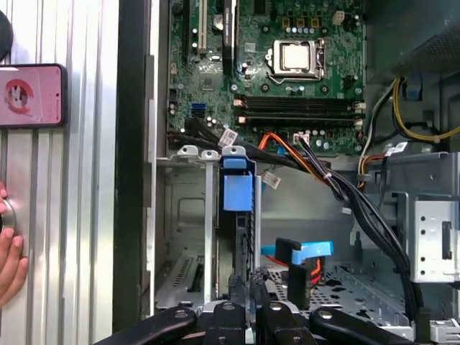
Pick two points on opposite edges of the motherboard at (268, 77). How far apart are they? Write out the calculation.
True size ≈ 24.4 cm
Endpoints: (169, 77), (363, 77)
Apparent size = 363 − 169 = 194 px
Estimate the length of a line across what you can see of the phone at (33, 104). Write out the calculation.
True size ≈ 7.8 cm
Endpoints: (33, 65), (33, 126)
Apparent size = 126 − 65 = 61 px
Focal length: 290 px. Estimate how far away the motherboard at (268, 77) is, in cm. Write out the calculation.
Distance = focal length × true size ÷ apparent size = 290 × 24.4 ÷ 194 = 36.5 cm
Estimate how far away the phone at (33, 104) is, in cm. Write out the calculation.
Distance = focal length × true size ÷ apparent size = 290 × 7.8 ÷ 61 = 37.1 cm
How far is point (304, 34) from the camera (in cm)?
35.5
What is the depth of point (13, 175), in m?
0.362
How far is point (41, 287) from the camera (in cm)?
36.1
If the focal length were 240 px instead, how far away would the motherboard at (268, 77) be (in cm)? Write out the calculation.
Distance = focal length × true size ÷ apparent size = 240 × 24.4 ÷ 194 = 30.2 cm
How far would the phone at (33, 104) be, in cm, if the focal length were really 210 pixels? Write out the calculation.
Distance = focal length × true size ÷ apparent size = 210 × 7.8 ÷ 61 = 26.9 cm
